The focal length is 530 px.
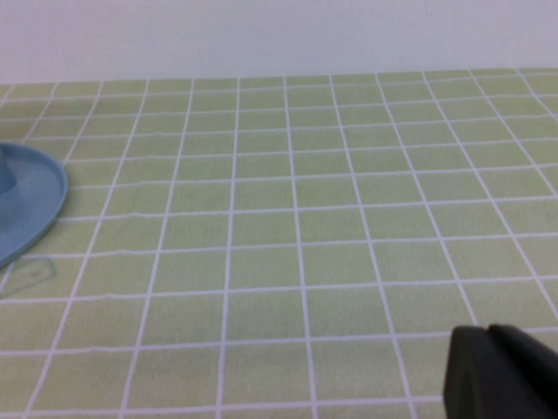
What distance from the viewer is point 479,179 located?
0.41 m

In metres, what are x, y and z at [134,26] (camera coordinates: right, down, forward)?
(-0.133, -0.184, 0.514)

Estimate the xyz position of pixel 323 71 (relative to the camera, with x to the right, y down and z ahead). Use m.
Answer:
(0.053, -0.151, 0.548)

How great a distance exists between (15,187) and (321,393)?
11.39 inches

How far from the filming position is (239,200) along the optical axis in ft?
1.32

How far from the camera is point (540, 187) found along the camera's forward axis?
1.329 feet

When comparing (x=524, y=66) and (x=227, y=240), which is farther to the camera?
(x=524, y=66)

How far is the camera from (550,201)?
1.287 feet

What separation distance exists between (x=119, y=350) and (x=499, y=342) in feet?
0.80

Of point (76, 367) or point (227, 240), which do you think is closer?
point (76, 367)

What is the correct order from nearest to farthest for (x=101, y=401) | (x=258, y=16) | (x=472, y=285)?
(x=101, y=401)
(x=472, y=285)
(x=258, y=16)

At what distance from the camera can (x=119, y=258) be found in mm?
359

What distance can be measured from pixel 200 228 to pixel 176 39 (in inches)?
9.30

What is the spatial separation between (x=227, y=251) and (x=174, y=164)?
0.378ft

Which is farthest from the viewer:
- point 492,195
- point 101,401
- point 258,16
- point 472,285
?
point 258,16

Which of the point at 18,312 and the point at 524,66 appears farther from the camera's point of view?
the point at 524,66

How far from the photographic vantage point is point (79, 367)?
0.29 m

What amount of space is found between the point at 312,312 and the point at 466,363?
0.22 metres

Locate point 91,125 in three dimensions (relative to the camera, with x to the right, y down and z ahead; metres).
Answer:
(-0.167, -0.084, 0.488)

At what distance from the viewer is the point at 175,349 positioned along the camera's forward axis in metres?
0.30

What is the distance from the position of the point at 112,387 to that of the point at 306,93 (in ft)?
1.12

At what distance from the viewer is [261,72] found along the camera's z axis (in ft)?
1.80

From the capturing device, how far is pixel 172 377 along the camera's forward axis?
0.947ft
